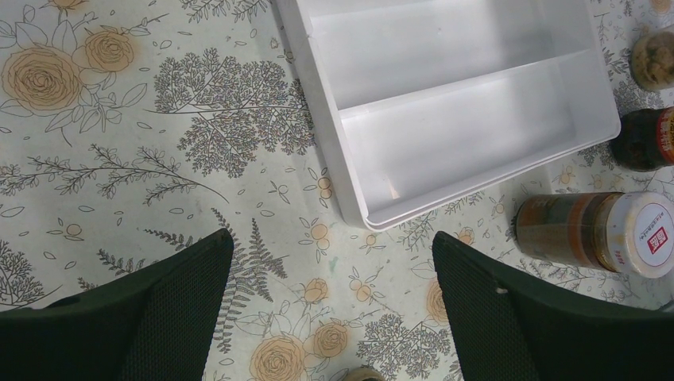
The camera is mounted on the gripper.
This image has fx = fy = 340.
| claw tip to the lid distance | 8.8 inches |
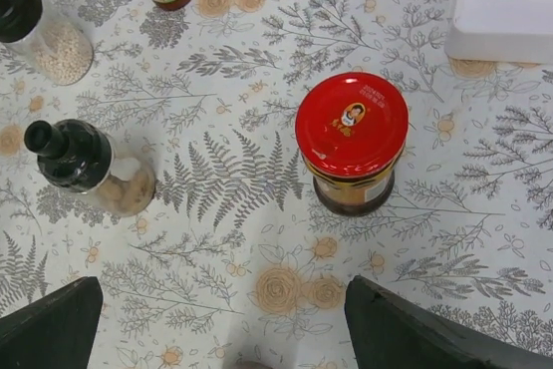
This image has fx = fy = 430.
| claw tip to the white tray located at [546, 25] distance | 13.6 inches |
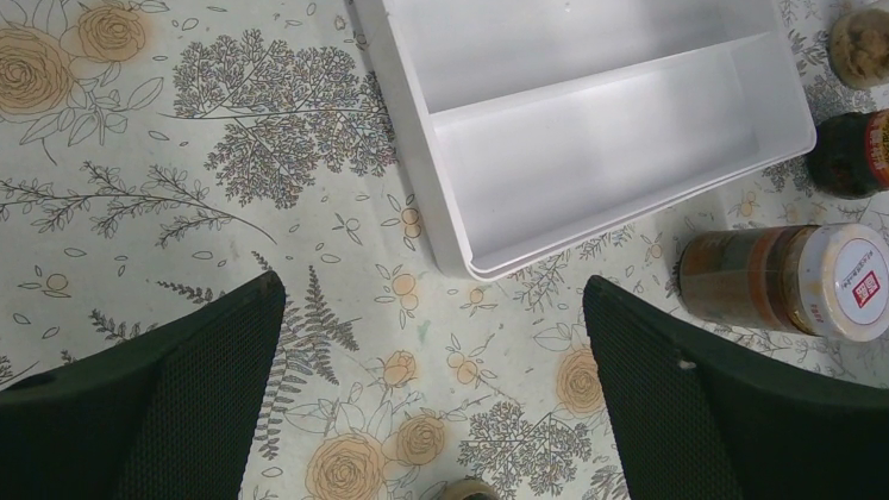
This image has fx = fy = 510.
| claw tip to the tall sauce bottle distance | 14.4 inches |
